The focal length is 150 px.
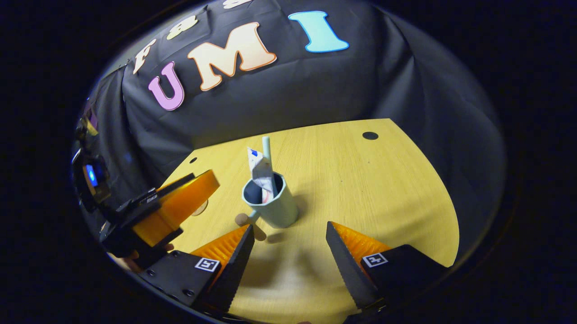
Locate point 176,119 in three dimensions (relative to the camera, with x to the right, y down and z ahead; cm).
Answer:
(-62.4, -29.2, 58.2)

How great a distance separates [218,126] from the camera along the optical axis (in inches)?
24.75

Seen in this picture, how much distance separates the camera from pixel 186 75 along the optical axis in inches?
16.15

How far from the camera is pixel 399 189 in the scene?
247 mm

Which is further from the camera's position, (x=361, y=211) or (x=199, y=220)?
(x=199, y=220)

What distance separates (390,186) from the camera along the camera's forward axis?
264 millimetres

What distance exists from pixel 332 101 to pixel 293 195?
43.9cm

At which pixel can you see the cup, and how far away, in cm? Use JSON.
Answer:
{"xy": [275, 204], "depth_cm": 21.3}

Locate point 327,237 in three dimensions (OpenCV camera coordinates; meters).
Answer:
(0.042, 0.091, 0.138)

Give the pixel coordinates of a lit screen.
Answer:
[90, 175]

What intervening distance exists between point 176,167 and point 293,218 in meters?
0.959

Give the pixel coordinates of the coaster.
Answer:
[201,208]

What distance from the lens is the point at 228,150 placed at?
0.641 metres

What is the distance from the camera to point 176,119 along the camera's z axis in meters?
0.580

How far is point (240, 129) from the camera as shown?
2.130ft

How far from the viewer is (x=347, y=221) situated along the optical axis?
9.34 inches

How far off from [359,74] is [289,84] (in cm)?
28.4

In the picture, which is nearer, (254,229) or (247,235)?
(247,235)

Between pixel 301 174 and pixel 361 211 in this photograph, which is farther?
pixel 301 174

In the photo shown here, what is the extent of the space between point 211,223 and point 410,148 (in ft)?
2.049
